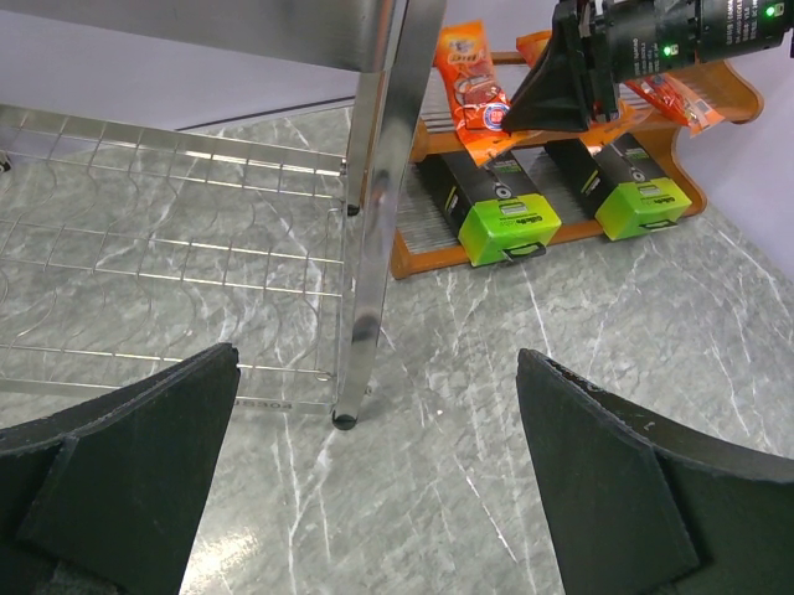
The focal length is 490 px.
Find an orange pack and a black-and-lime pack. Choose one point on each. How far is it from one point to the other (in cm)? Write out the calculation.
Orange pack: pixel (478, 99), depth ≈ 44.2 cm
Black-and-lime pack: pixel (622, 186), depth ≈ 60.4 cm
Gap across the image ≈ 21.2 cm
Depth gap = 60.4 − 44.2 = 16.2 cm
Straight-line distance = √(gap across the image² + depth gap²) = √(21.2² + 16.2²) = 26.7 cm
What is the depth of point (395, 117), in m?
0.25
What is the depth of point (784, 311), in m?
0.66
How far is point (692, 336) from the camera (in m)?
0.60
